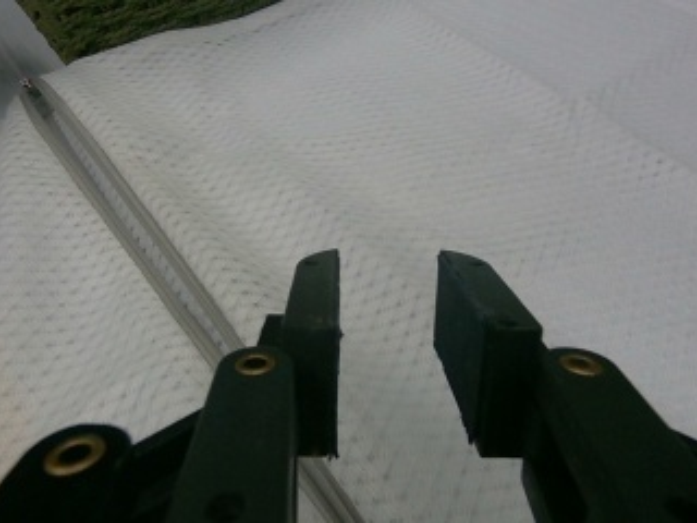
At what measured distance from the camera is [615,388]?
6.2 cm

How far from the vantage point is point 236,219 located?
0.702ft

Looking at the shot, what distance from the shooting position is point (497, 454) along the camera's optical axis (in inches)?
3.01

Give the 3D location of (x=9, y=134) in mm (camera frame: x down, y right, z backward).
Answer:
(-64, -171, -237)

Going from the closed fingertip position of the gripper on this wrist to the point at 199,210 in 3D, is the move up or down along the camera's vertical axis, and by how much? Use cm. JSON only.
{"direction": "up", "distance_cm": 2.9}

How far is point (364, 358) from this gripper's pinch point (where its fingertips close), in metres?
0.066

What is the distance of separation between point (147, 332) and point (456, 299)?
13.3 cm

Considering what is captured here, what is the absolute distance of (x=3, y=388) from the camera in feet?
0.547

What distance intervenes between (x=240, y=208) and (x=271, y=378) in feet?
0.523

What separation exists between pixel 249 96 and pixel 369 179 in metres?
0.096

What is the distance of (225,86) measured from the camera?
27.8 centimetres

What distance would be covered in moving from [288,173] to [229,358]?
168 millimetres

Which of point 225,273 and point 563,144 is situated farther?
point 563,144

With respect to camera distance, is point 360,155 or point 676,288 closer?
point 676,288

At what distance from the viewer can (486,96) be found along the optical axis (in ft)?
0.864

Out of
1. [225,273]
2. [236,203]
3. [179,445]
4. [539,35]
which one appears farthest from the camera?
[539,35]

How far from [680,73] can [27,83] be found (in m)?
0.370

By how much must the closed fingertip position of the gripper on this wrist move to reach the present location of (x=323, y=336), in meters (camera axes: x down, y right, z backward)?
(0.006, -0.013, 0.035)

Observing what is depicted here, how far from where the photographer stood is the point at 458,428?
0.157 m

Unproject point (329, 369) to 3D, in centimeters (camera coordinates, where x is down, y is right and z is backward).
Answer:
(1.7, -0.3, -7.7)

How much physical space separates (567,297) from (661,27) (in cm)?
22.6

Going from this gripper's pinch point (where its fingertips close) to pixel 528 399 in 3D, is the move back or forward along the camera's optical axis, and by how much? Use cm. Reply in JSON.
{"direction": "back", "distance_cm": 4.0}

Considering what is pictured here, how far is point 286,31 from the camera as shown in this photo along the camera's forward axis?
31.1cm

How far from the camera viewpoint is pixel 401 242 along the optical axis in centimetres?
20.2

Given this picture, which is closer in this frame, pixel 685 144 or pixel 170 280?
pixel 170 280

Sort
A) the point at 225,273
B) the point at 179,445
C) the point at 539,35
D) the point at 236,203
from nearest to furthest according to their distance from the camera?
the point at 179,445 → the point at 225,273 → the point at 236,203 → the point at 539,35

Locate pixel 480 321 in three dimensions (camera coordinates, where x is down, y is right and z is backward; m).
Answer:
(0.010, 0.021, -0.075)
